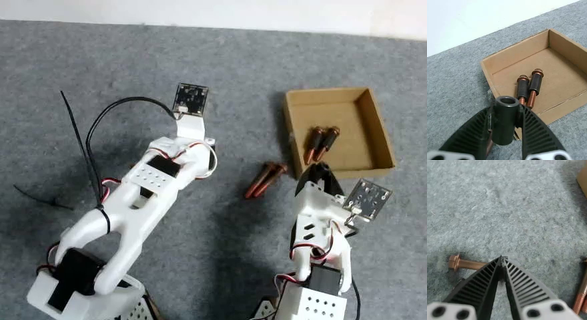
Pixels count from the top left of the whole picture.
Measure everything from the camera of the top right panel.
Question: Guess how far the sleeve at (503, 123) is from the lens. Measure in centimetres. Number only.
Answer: 11.7

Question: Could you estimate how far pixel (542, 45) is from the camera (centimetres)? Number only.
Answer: 31.0

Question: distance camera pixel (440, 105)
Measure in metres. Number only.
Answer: 0.284

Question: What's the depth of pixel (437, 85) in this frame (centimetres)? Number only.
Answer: 33.1

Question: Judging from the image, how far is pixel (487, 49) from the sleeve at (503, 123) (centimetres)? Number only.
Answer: 29.5

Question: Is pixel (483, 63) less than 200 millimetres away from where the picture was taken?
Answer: No.

